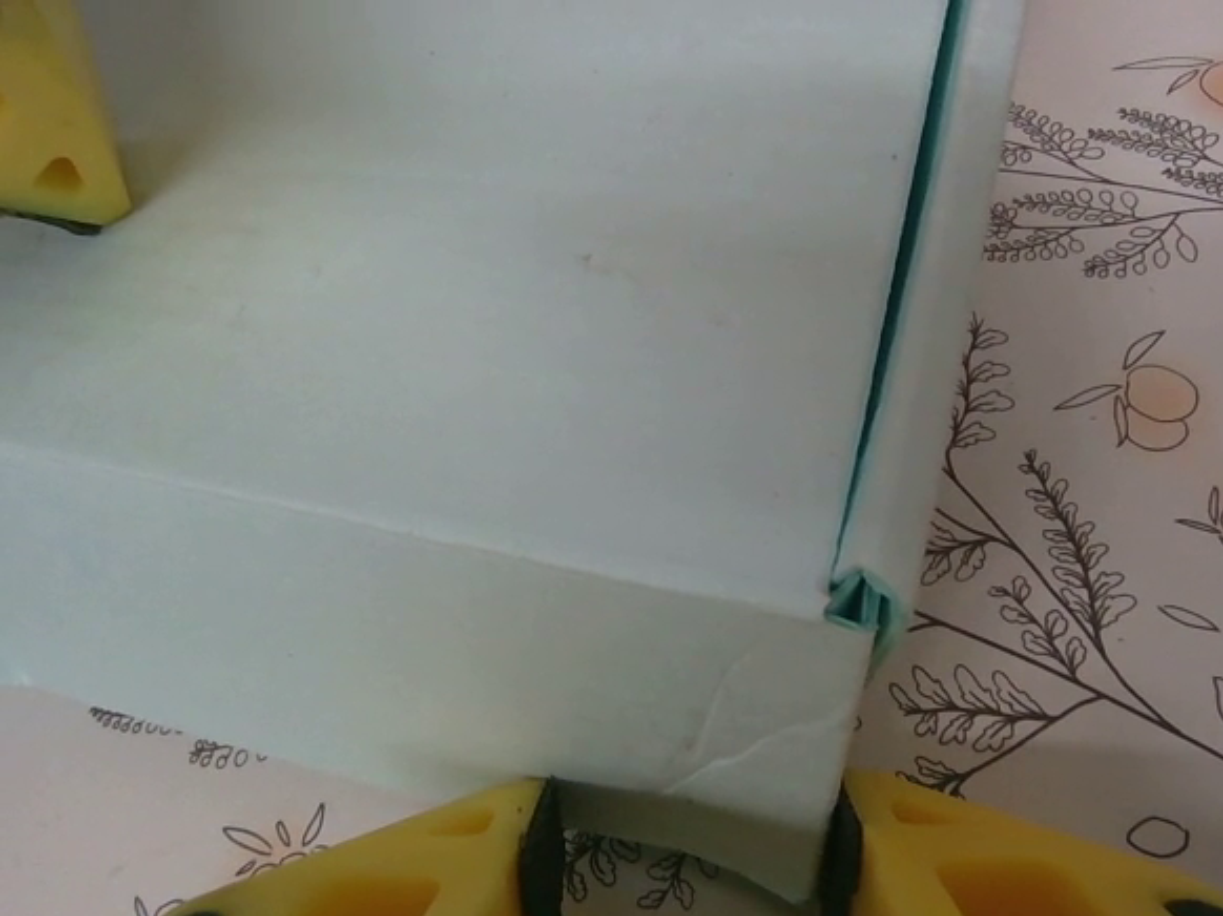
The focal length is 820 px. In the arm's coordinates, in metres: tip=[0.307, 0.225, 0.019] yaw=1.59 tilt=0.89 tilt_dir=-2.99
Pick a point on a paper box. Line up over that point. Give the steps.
Paper box: pixel (463, 316)
Spot straight below the gripper: (689, 816)
Offset right in the picture ≈ -0.018 m
Offset up in the picture ≈ 0.048 m
Picture right, in the arm's axes = (cos(yaw), sin(yaw)) = (cos(1.59), sin(1.59)) = (-0.019, 1.000)
Picture up, in the arm's axes = (-sin(yaw), cos(yaw)) = (-1.000, -0.019)
Move = offset right * picture right + offset up * picture up = -0.018 * (-0.019, 1.000) + 0.048 * (-1.000, -0.019) = (-0.048, -0.019) m
Goal = tip + move = (0.307, 0.225) + (-0.048, -0.019) = (0.259, 0.206) m
Distance to move = sqrt((-0.048)^2 + (-0.019)^2) = 0.052 m
Lined up before the move (within 0.02 m)? 0.052 >= 0.02, so no
